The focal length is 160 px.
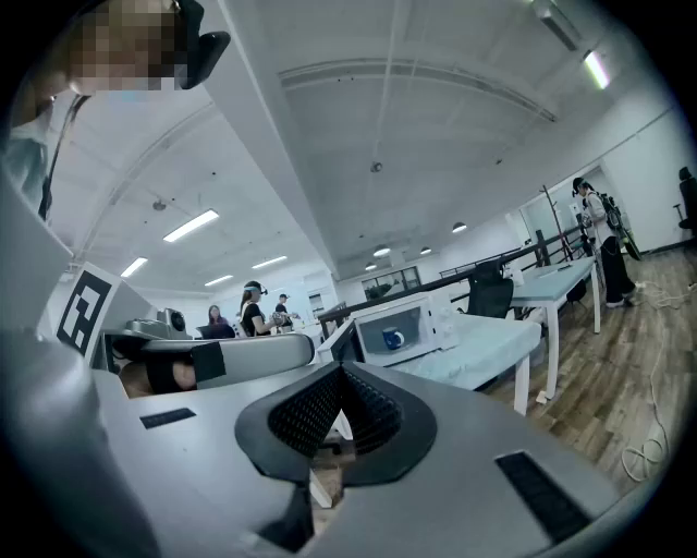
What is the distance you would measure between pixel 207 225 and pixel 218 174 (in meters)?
1.514

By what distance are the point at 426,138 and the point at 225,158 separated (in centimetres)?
345.3

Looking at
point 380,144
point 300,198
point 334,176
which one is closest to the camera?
point 300,198

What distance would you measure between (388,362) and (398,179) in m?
3.960

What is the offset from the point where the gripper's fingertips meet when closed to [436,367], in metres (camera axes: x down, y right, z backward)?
(0.267, 0.336, -0.413)

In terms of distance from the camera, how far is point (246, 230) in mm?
3872

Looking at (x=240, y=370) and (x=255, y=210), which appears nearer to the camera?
(x=240, y=370)

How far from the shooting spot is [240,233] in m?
3.876

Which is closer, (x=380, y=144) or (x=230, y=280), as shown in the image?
(x=380, y=144)

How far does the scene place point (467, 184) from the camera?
3.833 metres

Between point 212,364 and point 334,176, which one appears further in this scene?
point 334,176

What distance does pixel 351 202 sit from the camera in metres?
3.878

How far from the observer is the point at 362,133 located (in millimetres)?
2104

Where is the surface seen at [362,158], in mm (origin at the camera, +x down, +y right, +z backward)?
(-2250, 292, -2639)

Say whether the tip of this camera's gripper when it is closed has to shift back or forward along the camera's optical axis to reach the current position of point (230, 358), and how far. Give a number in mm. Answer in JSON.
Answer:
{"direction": "back", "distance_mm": 29}

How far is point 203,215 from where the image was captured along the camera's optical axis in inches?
73.26

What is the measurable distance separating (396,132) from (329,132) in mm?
1157

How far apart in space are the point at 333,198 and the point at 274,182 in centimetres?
266.1

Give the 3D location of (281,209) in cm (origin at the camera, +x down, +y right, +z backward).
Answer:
(-168.1, -154.0, -360.8)

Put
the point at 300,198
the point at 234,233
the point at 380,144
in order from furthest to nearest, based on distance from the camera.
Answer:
the point at 234,233 > the point at 380,144 > the point at 300,198

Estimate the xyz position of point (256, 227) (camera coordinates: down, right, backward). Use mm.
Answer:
(-1394, -2351, -3910)

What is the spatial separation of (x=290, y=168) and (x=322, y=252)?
223.4 cm

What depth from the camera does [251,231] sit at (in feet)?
13.089

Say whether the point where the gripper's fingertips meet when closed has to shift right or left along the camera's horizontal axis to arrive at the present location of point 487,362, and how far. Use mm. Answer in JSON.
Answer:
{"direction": "right", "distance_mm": 474}

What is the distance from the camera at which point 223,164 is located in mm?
1897

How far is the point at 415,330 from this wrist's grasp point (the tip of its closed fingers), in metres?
0.781

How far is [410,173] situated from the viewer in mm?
3265
